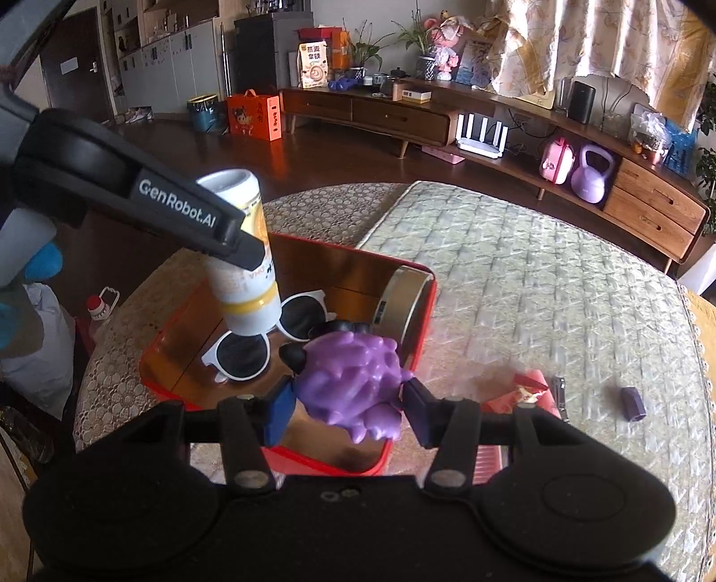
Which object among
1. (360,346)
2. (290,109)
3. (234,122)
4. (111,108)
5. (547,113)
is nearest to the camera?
(360,346)

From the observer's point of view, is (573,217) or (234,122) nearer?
(573,217)

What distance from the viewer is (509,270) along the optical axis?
0.368 m

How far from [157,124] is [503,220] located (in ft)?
12.022

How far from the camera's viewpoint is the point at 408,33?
1.339 meters

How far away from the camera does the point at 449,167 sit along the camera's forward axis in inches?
66.19

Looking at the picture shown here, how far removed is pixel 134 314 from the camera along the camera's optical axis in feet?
1.061

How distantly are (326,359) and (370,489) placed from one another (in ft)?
0.229

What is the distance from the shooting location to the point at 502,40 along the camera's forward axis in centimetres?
106.7

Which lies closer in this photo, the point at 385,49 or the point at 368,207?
the point at 368,207

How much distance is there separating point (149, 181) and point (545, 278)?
1.337ft

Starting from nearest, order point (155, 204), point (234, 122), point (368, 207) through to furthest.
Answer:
point (155, 204) → point (368, 207) → point (234, 122)

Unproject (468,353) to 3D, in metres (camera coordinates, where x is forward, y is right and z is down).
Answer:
(0.288, 0.106, 0.043)

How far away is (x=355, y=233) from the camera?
41.9cm

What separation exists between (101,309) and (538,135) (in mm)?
2003

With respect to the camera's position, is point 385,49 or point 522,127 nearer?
point 522,127

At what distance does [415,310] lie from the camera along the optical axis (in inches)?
9.50

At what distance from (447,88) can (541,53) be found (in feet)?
1.738

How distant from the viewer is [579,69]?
93.7 cm

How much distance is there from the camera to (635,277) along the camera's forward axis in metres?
0.368

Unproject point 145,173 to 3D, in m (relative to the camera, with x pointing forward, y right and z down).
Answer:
(0.076, -0.058, -0.037)

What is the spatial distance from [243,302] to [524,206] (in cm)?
161.5

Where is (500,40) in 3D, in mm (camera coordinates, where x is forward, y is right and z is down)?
(1085, 706, -1255)
